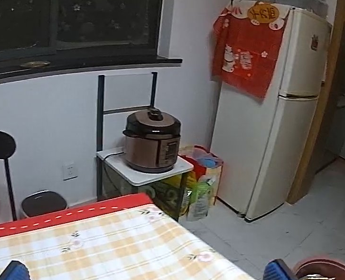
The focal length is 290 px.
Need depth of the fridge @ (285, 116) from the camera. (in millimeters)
1588 millimeters.
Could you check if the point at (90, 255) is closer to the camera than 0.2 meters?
No.
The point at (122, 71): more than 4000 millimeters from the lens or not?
No.
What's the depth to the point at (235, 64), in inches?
68.1 inches.
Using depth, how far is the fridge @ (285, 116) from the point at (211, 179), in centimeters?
59.3 centimeters.
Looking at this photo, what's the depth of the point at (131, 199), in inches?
28.3 inches.
